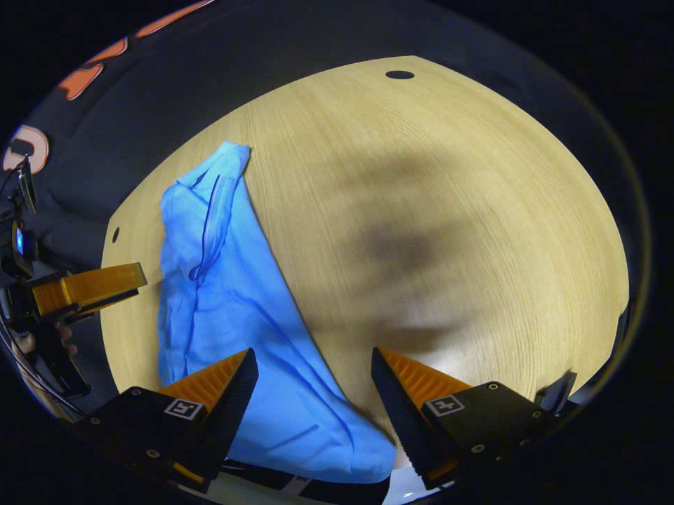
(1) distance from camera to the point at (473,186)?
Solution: 17.7cm
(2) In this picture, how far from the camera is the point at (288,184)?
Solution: 24.0cm
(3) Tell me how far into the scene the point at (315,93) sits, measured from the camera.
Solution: 30.0cm
